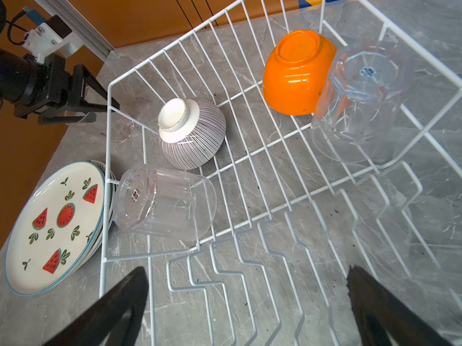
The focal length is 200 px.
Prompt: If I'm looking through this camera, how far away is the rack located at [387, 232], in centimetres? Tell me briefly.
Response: 21.8 cm from the camera.

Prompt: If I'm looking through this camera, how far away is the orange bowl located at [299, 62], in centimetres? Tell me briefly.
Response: 24.6 cm from the camera.

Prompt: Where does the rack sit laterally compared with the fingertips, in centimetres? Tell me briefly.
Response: 15.3 cm to the right, roughly.

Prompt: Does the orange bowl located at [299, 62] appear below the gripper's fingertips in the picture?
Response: No.

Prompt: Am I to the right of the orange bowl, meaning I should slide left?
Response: No.

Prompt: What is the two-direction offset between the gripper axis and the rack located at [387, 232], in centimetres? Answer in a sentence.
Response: You'd move 15.3 cm to the right and 7.5 cm down.

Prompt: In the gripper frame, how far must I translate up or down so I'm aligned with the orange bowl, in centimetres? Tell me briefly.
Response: Target offset 7.7 cm up.

